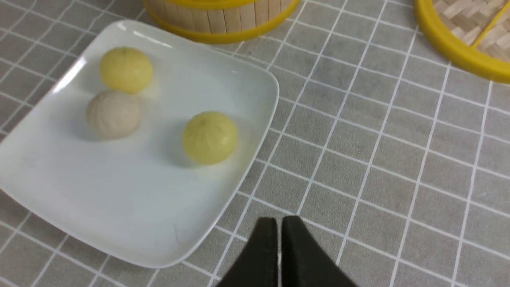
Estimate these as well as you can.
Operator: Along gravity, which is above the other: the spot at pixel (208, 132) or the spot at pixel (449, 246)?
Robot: spot at pixel (208, 132)
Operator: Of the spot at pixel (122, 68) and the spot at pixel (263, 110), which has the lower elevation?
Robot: spot at pixel (263, 110)
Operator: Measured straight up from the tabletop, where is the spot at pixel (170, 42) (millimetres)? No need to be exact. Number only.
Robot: 17
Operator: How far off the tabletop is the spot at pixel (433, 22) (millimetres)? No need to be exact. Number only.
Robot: 18
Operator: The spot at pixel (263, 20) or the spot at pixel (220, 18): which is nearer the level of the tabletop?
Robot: spot at pixel (263, 20)
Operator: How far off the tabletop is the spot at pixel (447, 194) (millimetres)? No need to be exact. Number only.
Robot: 0
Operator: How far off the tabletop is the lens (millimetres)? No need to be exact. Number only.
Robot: 343
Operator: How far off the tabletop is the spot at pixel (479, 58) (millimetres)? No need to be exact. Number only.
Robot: 16
